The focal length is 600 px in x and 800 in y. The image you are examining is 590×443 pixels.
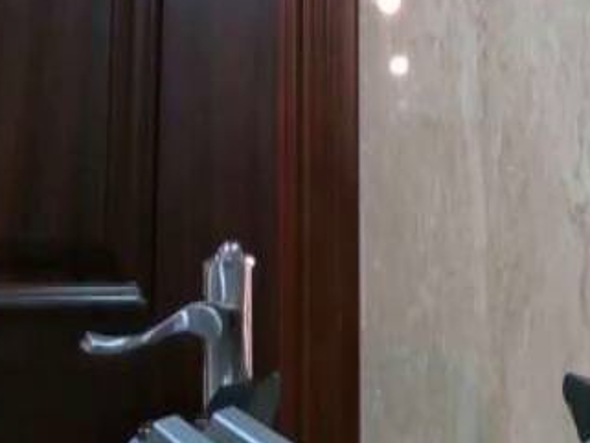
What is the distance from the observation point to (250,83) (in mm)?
539

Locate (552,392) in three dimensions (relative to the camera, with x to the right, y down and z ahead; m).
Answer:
(0.175, 0.088, 0.387)

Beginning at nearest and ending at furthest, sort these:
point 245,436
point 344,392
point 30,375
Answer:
point 245,436
point 344,392
point 30,375

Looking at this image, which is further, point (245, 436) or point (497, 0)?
point (497, 0)

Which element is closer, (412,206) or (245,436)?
(245,436)

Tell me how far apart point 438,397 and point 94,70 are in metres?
0.377

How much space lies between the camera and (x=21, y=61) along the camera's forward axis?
0.584 metres

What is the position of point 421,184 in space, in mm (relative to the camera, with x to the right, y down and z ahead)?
(89, -20, 410)

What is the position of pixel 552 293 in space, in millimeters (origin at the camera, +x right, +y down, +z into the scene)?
(177, 37, 389)

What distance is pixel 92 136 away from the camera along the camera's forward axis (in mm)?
566

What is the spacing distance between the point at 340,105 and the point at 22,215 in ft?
1.068

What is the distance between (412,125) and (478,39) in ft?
0.219

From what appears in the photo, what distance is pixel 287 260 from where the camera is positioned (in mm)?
413

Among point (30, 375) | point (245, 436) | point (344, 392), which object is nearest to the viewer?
point (245, 436)

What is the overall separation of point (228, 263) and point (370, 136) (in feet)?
0.552

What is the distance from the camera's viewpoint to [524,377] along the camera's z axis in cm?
39.0

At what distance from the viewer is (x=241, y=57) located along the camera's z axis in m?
0.542

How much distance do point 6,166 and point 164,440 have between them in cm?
48.3

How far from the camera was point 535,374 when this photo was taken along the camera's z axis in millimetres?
389

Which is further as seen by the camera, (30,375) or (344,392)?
(30,375)

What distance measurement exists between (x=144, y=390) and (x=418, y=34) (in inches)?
12.84

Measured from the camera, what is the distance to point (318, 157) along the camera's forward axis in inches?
15.96

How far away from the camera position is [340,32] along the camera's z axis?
40.3 centimetres
